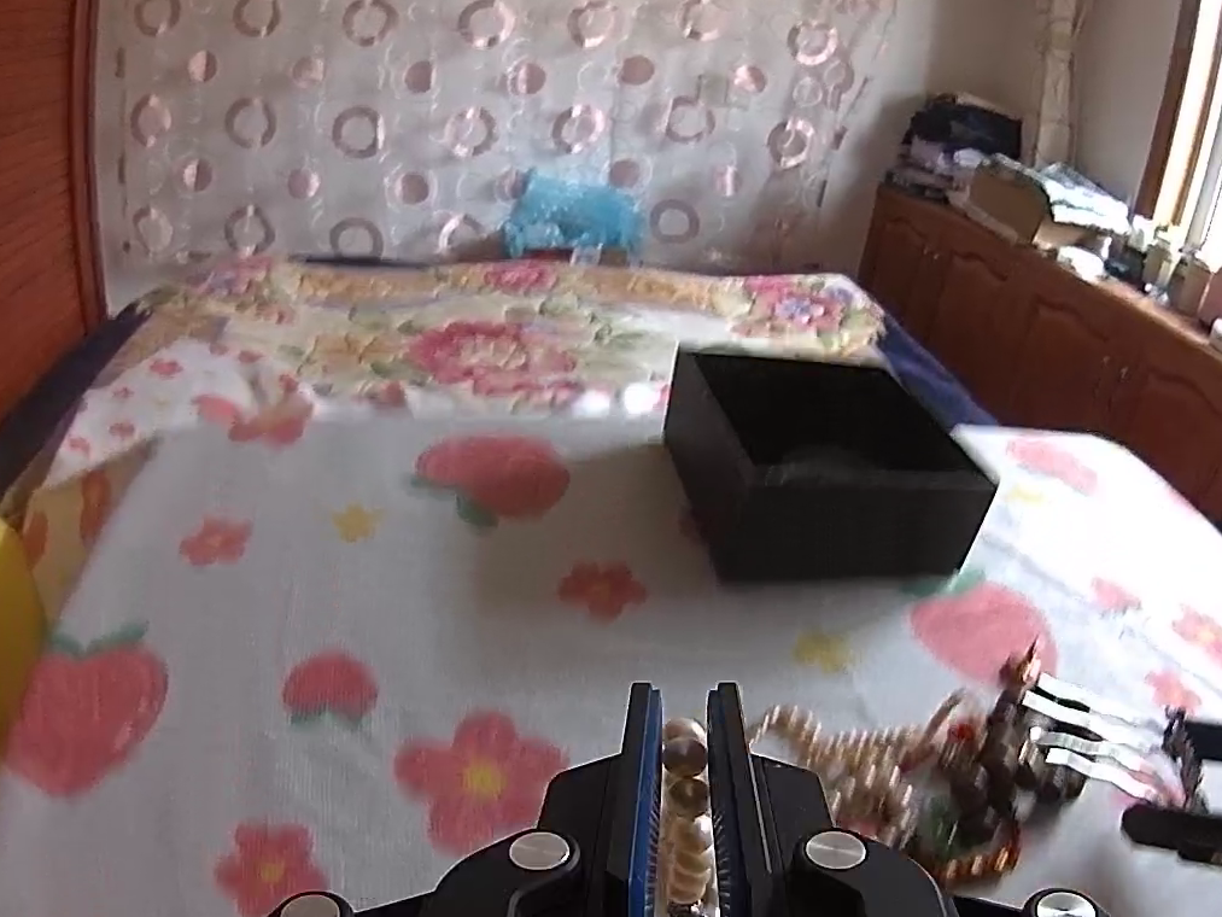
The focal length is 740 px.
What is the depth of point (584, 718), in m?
0.248
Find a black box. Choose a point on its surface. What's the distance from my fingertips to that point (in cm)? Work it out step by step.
Where the fingertips would meet: pixel (683, 715), depth: about 13.1 cm
Black box: pixel (857, 449), depth: about 41.8 cm
Ahead = object depth - fingertip depth = 41.8 - 13.1 = 28.7 cm
Right of the fingertips: about 9.9 cm
Down from the fingertips: about -7.6 cm
Straight-line distance = sqrt(ahead^2 + right^2 + down^2) = sqrt(28.7^2 + 9.9^2 + (-7.6)^2) = 31.3 cm
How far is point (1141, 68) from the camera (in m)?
1.544
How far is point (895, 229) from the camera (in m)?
2.158
